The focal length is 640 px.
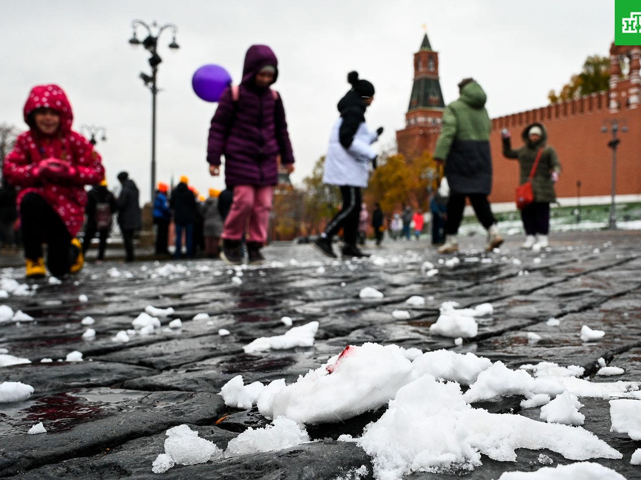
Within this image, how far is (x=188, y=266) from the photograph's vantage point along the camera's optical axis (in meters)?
8.68

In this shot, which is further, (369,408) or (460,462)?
(369,408)

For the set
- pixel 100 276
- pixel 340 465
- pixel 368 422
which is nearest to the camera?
pixel 340 465

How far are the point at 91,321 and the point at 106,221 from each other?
918 cm

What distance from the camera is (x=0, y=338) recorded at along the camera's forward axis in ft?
9.50

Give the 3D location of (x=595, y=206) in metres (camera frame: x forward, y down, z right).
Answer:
(37.15, -2.02, 16.28)

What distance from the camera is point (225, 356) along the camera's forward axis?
7.29ft

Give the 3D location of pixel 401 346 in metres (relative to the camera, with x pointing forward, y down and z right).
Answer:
(2.18, 0.36, 0.28)

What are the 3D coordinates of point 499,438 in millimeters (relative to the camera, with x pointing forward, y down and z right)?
(1147, 360, 325)

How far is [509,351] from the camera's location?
2049 mm

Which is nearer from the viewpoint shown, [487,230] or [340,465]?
[340,465]

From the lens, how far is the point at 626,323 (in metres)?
2.50

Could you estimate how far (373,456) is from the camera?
1.10m

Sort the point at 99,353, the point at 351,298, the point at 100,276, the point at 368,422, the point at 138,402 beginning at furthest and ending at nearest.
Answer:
the point at 100,276 → the point at 351,298 → the point at 99,353 → the point at 138,402 → the point at 368,422

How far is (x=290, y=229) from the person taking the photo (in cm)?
7255

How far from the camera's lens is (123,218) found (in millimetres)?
12009

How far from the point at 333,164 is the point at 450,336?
547cm

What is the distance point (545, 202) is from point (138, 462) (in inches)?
350

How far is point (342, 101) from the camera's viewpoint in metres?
7.50

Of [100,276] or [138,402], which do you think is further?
[100,276]

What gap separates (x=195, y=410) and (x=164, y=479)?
454mm

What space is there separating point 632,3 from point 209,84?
6.45 meters

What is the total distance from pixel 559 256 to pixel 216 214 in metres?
7.53
